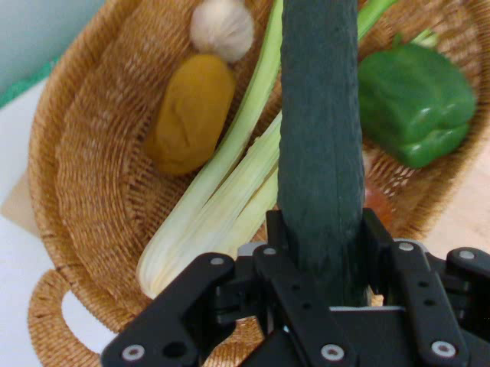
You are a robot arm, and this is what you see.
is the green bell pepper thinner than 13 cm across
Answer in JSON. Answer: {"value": true}
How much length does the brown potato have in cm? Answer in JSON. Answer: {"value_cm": 9.0}
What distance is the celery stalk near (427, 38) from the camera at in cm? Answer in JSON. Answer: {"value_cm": 36.2}
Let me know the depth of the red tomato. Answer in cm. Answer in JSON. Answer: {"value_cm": 31.2}
